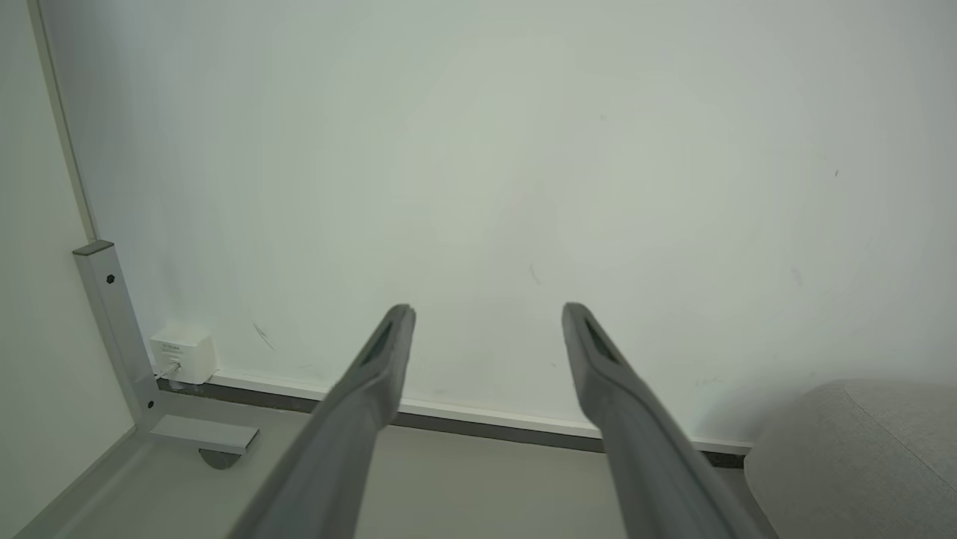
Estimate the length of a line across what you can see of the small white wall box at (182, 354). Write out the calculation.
True span ≈ 10.7 cm
Endpoints: (179, 381), (187, 325)
Apparent span = √((187 − 179)² + (381 − 325)²) = 57 px
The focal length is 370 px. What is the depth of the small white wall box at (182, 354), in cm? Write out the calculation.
Depth = focal length × true span ÷ apparent span = 370 × 10.7 ÷ 57 = 69.5 cm
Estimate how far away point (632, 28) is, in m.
0.46
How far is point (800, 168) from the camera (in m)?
0.52
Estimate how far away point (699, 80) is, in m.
0.48
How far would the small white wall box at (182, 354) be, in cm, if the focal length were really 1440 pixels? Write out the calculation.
Depth = focal length × true span ÷ apparent span = 1440 × 10.7 ÷ 57 = 270.3 cm
